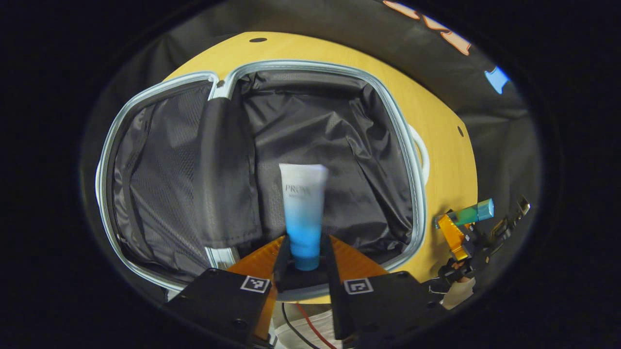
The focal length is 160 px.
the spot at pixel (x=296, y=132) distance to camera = 19.5 cm
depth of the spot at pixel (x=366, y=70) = 30.3 cm
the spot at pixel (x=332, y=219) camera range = 18.3 cm
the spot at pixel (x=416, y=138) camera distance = 20.5 cm
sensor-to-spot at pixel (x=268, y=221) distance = 16.1 cm
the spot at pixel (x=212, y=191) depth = 10.2 cm
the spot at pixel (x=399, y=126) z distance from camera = 17.5 cm
